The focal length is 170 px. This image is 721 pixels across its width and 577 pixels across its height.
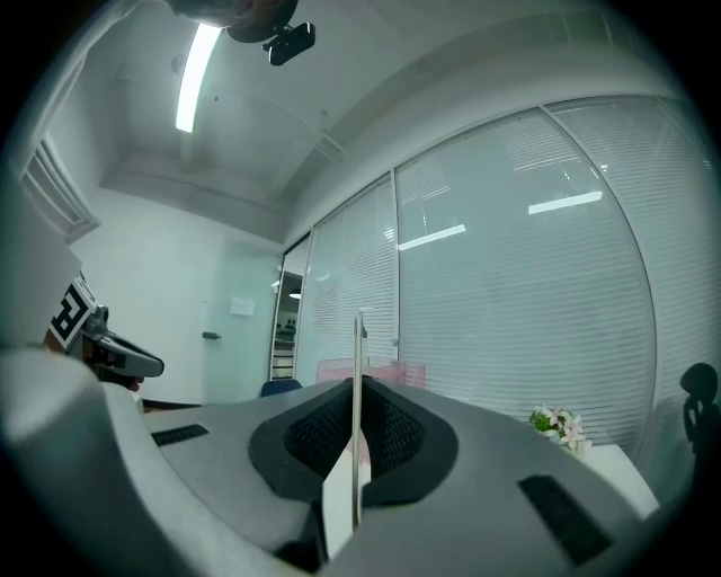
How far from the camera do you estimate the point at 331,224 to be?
1.68 m

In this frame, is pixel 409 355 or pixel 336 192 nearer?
pixel 409 355

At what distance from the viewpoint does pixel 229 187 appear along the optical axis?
2.11 m

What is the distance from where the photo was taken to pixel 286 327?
8.526 ft

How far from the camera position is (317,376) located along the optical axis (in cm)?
63.7

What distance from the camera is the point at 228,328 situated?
178.4 cm

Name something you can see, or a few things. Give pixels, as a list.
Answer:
- notebook (357, 427)

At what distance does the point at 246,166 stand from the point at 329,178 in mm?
1646

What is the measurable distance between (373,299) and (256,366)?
2.01m

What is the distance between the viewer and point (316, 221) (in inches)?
74.08

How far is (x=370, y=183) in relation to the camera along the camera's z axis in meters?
1.32

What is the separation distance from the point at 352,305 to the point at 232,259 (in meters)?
1.94

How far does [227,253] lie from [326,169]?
187.6 cm

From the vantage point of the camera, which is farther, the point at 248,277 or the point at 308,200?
the point at 308,200

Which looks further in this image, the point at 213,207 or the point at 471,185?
the point at 213,207

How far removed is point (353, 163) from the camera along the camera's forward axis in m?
1.68

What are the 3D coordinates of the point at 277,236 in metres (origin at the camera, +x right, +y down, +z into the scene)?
(-1.409, -0.878, 2.644)

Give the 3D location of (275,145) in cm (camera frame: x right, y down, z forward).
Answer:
(-128.8, -214.3, 195.5)
